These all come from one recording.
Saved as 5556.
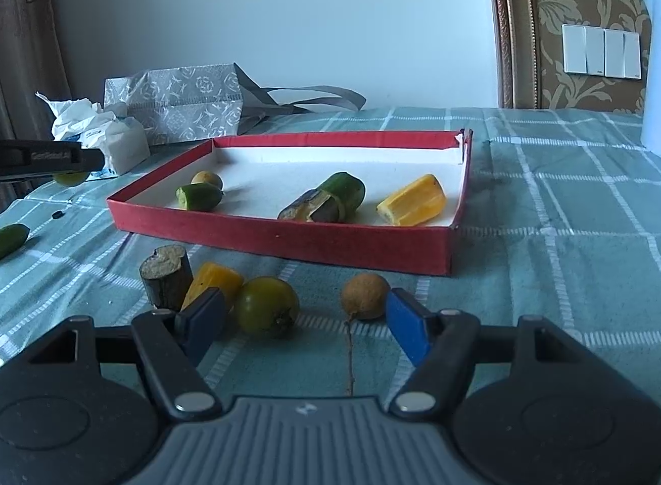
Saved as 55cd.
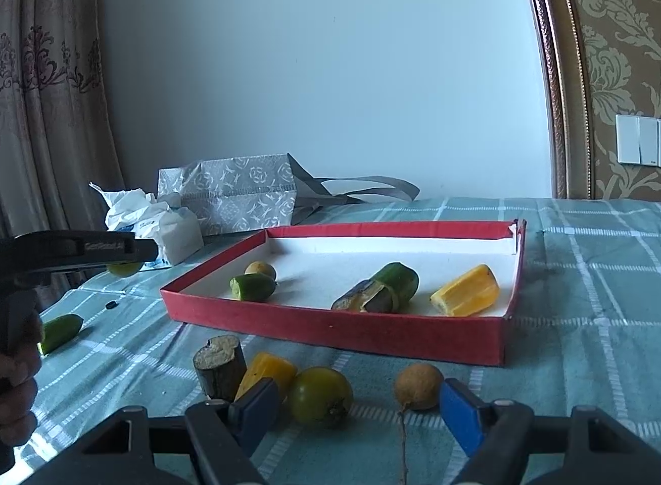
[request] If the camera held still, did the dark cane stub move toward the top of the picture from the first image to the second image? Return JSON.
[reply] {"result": "no"}
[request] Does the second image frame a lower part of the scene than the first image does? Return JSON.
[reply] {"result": "no"}
